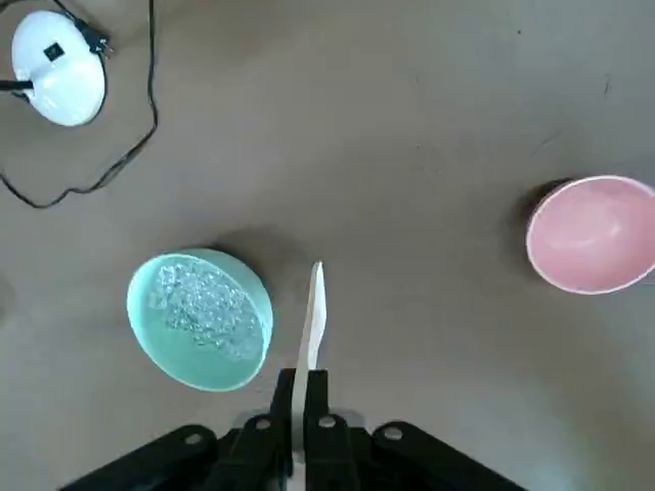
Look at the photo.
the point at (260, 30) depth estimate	449 mm
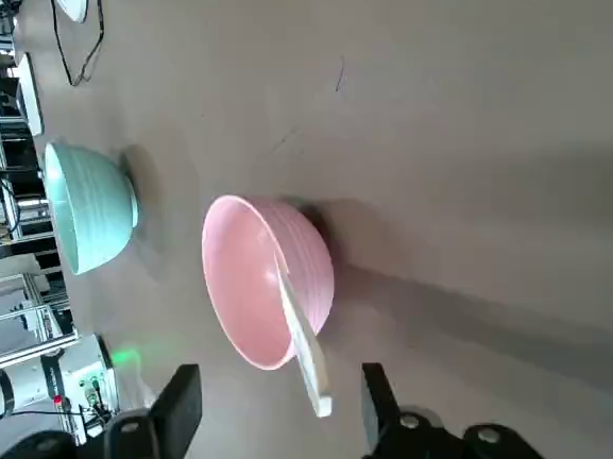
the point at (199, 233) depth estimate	465 mm
